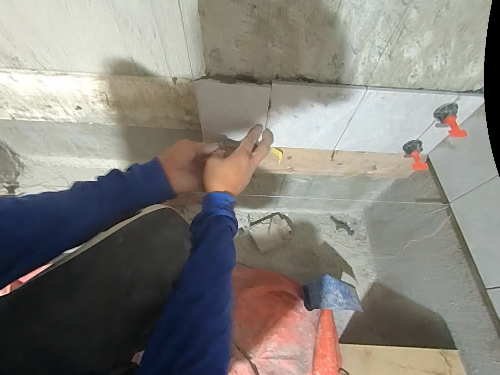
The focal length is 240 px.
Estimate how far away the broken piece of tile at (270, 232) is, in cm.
78.3
